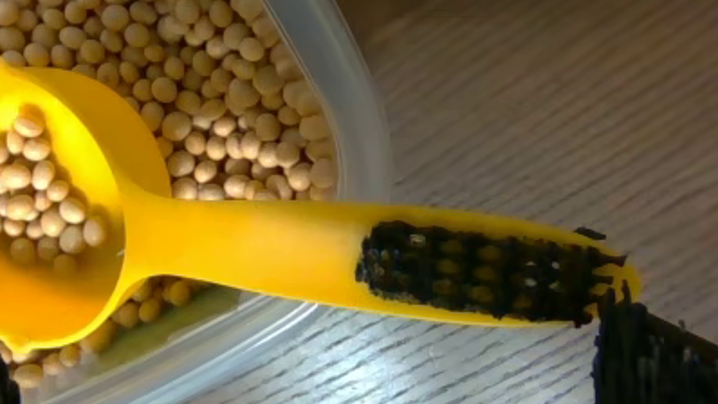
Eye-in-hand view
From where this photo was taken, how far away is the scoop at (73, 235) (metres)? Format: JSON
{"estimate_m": 0.144}
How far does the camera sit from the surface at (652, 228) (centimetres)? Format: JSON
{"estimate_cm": 19.0}
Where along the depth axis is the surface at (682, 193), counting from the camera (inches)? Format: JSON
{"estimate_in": 7.4}
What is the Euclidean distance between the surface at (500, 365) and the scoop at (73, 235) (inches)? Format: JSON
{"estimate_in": 5.6}
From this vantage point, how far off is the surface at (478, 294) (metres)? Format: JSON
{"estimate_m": 0.115}
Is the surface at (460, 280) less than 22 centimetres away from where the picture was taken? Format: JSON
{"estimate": true}
